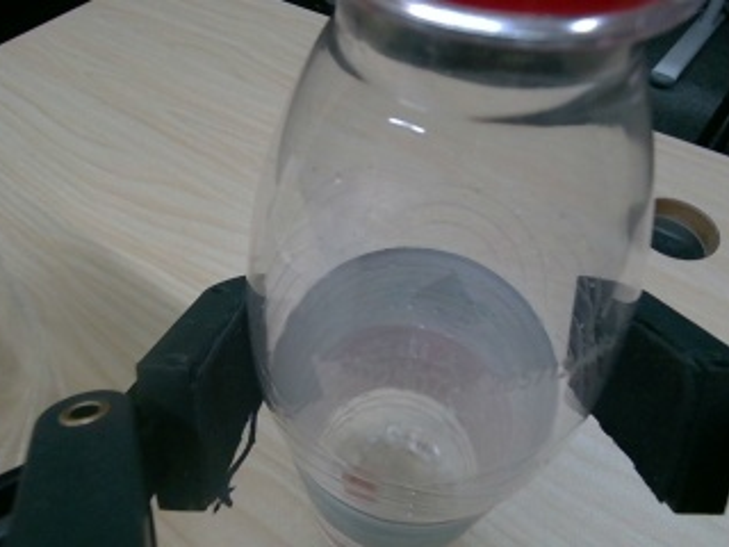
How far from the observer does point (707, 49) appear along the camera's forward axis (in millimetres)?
1502

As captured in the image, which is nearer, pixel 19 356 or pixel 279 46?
pixel 19 356

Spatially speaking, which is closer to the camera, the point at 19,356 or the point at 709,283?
the point at 19,356

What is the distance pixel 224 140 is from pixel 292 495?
249mm

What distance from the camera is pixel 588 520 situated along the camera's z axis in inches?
8.05

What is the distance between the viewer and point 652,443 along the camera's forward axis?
0.08 meters

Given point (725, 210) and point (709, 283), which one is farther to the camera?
point (725, 210)

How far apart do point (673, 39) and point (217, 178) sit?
1723 millimetres

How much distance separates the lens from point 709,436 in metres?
0.07

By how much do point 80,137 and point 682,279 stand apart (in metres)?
0.41

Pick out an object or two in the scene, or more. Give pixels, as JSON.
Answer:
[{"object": "clear plastic bottle", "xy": [449, 283]}]

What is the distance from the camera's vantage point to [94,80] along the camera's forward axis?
0.41 metres

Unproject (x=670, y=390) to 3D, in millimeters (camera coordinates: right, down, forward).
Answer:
(45, 17, 71)

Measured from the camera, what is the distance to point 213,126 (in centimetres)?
36.7

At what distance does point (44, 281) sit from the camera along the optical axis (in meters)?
0.29

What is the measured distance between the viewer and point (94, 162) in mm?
348

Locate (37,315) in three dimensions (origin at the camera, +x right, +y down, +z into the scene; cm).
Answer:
(-18.3, 2.4, 28.0)

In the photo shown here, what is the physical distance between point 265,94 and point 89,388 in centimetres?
24.9
